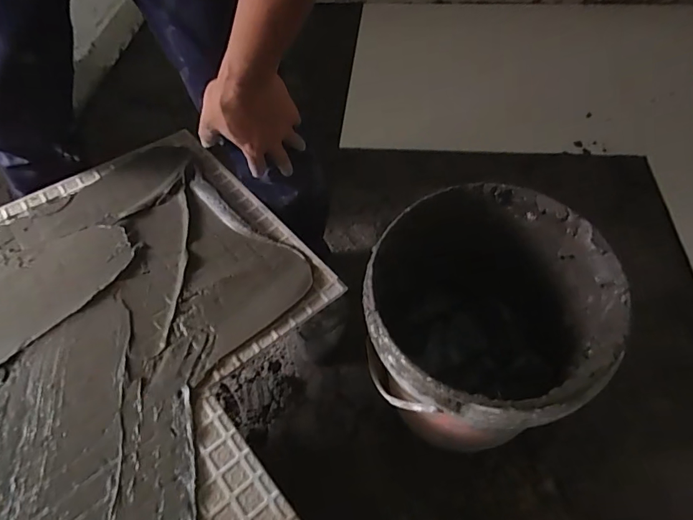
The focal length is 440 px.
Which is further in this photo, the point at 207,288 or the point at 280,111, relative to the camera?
the point at 207,288

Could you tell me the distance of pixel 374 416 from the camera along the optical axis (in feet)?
2.57

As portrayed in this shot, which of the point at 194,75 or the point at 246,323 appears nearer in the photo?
the point at 194,75

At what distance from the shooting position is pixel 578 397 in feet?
1.46

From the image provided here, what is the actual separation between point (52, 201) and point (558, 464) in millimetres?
926

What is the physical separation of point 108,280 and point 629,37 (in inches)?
67.38

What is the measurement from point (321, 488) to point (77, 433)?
0.38 m

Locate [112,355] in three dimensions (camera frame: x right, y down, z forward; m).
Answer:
(-0.287, 0.118, 0.554)

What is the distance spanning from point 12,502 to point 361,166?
896 millimetres

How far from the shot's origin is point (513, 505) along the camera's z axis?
621mm

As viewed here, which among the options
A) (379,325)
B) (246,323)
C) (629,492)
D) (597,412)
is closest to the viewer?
(379,325)

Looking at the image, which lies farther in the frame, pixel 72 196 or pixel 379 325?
pixel 72 196

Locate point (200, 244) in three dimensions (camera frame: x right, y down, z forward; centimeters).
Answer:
(-21.5, -2.3, 66.0)

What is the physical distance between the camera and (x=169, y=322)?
1.913ft

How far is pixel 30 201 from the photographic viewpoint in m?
0.72

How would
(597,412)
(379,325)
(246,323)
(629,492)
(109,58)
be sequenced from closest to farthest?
1. (379,325)
2. (246,323)
3. (629,492)
4. (597,412)
5. (109,58)

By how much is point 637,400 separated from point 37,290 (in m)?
0.93

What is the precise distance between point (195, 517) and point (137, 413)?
0.14m

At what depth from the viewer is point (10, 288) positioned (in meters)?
0.62

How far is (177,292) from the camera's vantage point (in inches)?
23.97

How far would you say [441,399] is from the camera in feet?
1.52

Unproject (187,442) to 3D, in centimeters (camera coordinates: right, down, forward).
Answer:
(-17.3, 20.1, 48.9)

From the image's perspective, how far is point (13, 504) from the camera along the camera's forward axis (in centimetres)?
45.9
